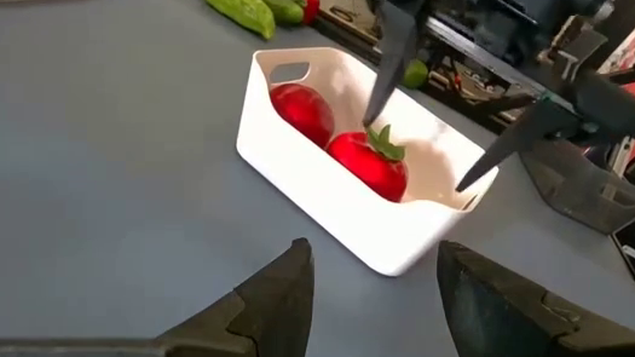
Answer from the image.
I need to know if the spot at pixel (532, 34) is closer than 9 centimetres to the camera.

No.

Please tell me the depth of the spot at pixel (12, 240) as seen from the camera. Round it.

Depth: 20 centimetres.

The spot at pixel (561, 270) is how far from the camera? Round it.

39 centimetres from the camera.

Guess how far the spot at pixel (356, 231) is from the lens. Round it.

It's 27 centimetres away.

